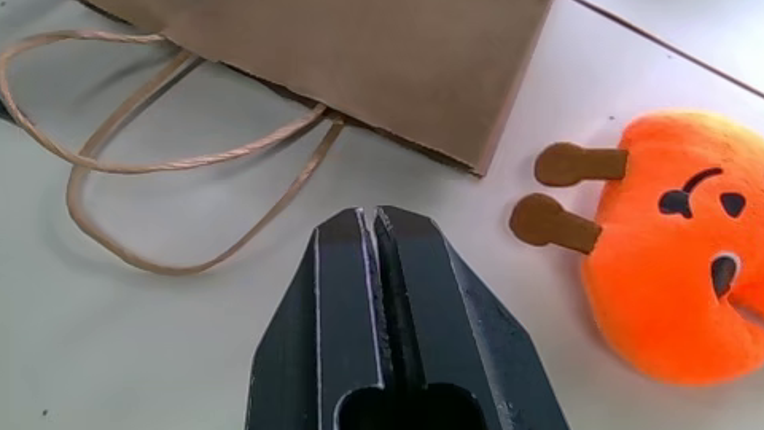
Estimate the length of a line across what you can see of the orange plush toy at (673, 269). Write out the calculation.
True size ~ 8.8 cm
Edge pixels: (628, 124), (709, 382)
Size in pixels = sqrt((709 - 628)**2 + (382 - 124)**2) = 270 px
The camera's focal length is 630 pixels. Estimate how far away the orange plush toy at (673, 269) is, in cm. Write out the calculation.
Distance from the camera = focal length * true size / size in pixels = 630 * 8.8 / 270 = 20.5 cm
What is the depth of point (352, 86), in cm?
24.9
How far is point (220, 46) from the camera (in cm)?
26.4
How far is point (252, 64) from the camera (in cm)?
25.9
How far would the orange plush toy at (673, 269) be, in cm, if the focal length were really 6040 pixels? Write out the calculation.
Distance from the camera = focal length * true size / size in pixels = 6040 * 8.8 / 270 = 196.9 cm
